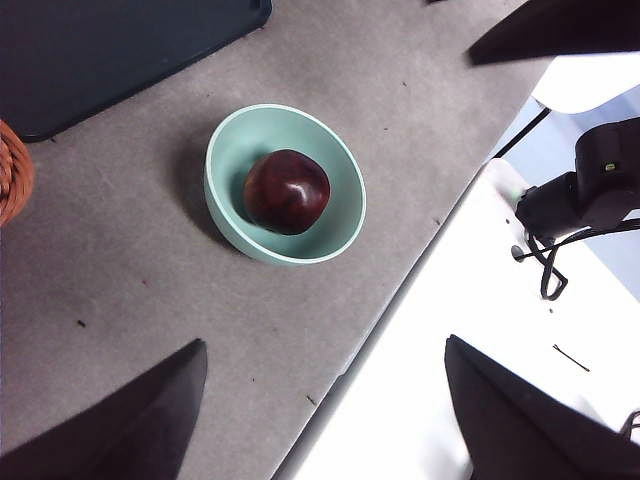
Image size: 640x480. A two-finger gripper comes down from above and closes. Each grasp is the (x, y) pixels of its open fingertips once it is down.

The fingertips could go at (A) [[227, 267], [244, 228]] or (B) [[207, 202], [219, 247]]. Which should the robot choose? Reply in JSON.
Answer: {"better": "A", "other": "finger_hits_object"}

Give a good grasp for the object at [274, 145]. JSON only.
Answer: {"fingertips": [[214, 254], [234, 217]]}

